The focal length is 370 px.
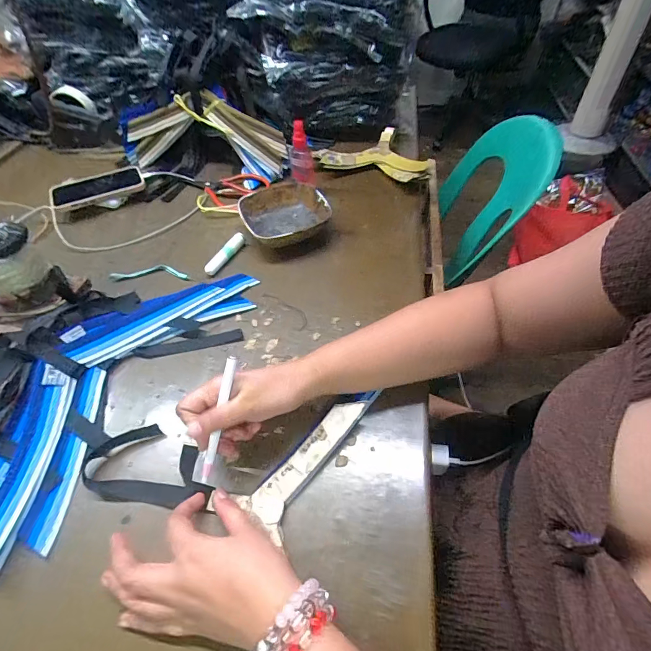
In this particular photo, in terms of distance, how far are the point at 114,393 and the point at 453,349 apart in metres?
0.372

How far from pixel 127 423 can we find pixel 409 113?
31.76 inches

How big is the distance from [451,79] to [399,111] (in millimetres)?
1949

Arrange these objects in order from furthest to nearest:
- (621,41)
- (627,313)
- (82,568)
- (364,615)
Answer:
(621,41), (82,568), (364,615), (627,313)

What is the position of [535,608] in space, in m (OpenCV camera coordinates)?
(0.149, 0.200, 0.262)

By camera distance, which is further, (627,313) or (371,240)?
(371,240)

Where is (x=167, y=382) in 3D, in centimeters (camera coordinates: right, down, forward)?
(-18.4, 6.7, 43.0)

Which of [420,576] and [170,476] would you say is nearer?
[420,576]

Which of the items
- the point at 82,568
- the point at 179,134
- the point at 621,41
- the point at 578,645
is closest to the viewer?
the point at 578,645

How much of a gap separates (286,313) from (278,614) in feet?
1.046

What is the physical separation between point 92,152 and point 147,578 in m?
0.888

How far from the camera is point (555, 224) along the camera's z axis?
4.424ft

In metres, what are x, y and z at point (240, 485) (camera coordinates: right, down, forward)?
(-0.080, 0.151, 0.351)

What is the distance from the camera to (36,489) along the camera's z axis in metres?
0.350

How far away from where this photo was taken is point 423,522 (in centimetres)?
32.3

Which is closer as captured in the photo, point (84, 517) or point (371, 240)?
point (84, 517)

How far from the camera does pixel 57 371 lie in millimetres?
411

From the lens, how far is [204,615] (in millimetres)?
259

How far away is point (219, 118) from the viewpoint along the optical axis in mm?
669

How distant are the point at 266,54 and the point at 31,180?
22.69 inches

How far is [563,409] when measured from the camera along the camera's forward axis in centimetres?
24.5

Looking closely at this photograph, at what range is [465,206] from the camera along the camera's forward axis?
86.4 centimetres

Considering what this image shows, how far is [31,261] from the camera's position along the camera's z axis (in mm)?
445
